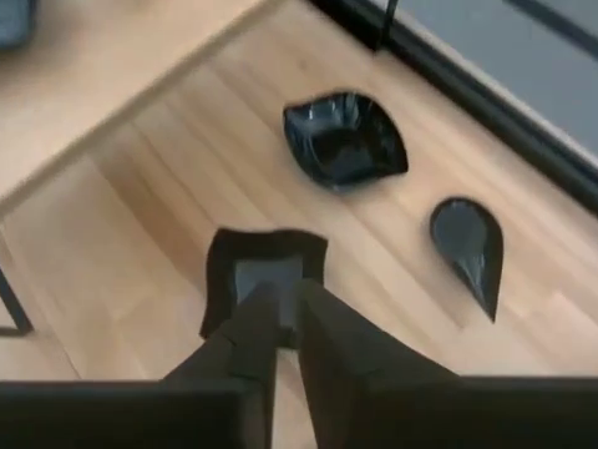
Q1. Tell me how to nudge the arm so it's aiming right at the wavy dish at (343, 139).
[A] right: 6.5 centimetres, then up: 0.7 centimetres
[B] left: 6.5 centimetres, then up: 0.7 centimetres
A1. A

Q2. Looking at the image, how far left or right of the fingertips is the teardrop dish at (467, 251)?
[A] left: 15.0 centimetres
[B] right: 15.0 centimetres
A2. B

Q3. Still short of the small square dish at (265, 267) after the jaws advance 29 centimetres straight ahead?
[A] Yes
[B] No
A3. B

Q4. Along the approach vector, what's the offset from the TCP to the wavy dish at (343, 139)?
[A] 38.4 centimetres
[B] 14.7 centimetres
[C] 23.8 centimetres
[D] 62.1 centimetres
A4. C

Q5. What's the approach-axis offset to the teardrop dish at (467, 251) from the fingertips?
[A] 33.3 centimetres
[B] 17.6 centimetres
[C] 9.3 centimetres
A5. B

